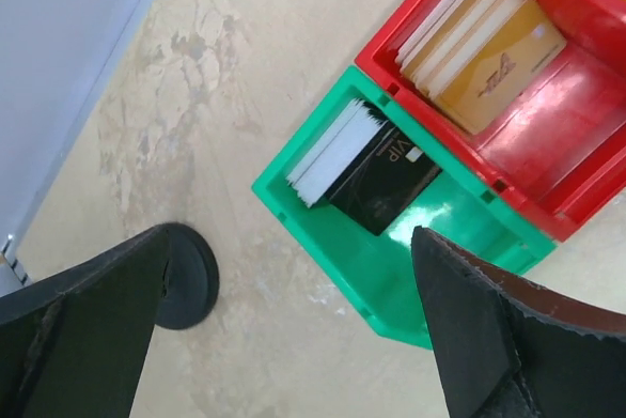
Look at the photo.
If the red bin at [578, 113] were dragged vertically to the bottom of the photo, would the bottom-left quarter contain it? No.
Which side should I shove the red bin at [578, 113] from, right or left, so it slides out of the frame across the closer side edge? Left.
